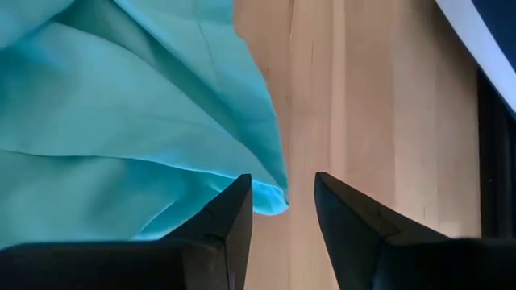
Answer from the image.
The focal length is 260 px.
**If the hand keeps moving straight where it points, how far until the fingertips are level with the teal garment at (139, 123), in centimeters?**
Around 5.2 centimeters.

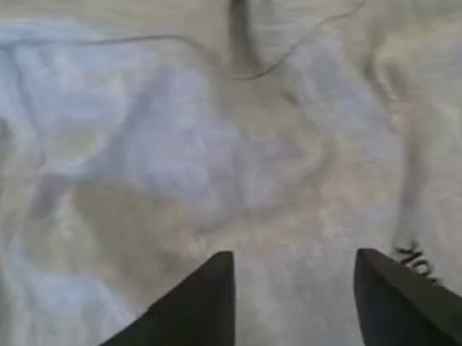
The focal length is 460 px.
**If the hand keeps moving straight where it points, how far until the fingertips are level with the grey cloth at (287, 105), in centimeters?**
Around 5.9 centimeters.

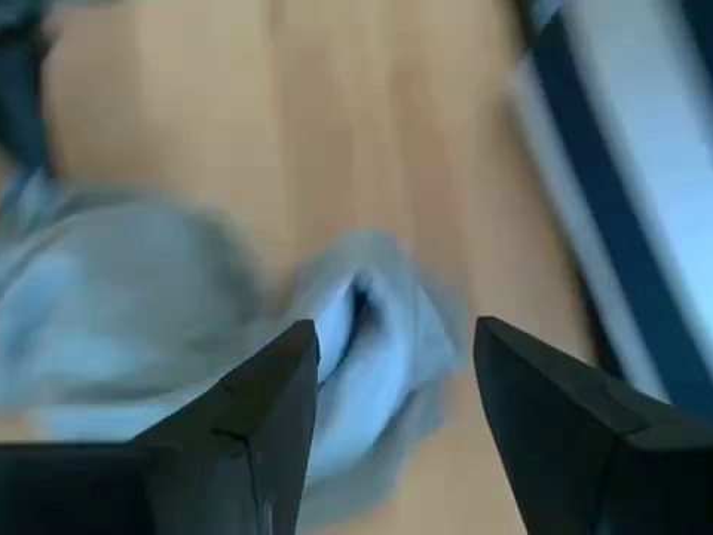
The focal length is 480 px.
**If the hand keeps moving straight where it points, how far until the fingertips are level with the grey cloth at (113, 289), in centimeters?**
Around 17.7 centimeters.

